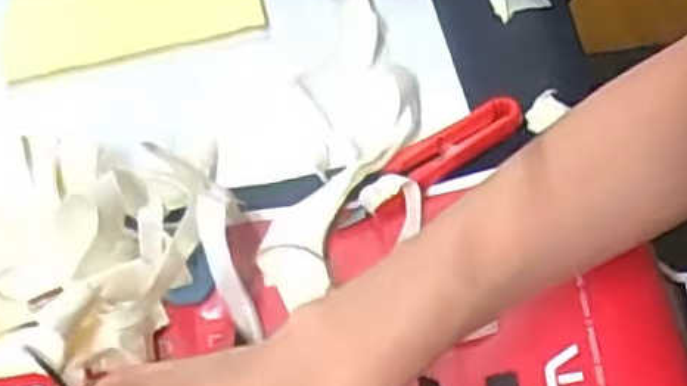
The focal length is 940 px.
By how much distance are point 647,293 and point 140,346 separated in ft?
0.742

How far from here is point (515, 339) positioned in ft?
1.358

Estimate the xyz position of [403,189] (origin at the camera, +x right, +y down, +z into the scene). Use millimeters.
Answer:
(30, -2, 459)

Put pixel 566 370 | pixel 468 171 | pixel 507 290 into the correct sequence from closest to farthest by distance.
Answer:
pixel 507 290 → pixel 566 370 → pixel 468 171

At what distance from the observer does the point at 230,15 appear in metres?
0.577

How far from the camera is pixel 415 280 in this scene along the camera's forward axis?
0.352 metres

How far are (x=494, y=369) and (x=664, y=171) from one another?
114mm

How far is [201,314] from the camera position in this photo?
1.514ft

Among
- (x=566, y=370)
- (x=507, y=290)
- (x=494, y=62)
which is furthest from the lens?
(x=494, y=62)

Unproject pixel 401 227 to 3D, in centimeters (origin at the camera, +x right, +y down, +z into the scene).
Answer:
(2.9, 1.7, 47.0)

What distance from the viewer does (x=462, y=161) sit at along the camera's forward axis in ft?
1.588

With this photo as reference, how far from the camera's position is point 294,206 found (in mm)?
489

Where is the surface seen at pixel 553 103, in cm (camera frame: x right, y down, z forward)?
(11.5, -4.9, 50.6)

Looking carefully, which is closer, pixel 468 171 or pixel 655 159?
pixel 655 159

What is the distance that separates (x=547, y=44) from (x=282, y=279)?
22.4 cm

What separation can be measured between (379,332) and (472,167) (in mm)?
166

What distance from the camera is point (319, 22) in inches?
22.59

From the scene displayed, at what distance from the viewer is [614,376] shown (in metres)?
0.391

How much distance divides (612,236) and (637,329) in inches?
2.16

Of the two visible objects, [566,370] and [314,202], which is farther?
[314,202]

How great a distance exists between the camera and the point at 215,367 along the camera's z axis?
0.341 meters

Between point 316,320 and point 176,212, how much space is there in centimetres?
16.3
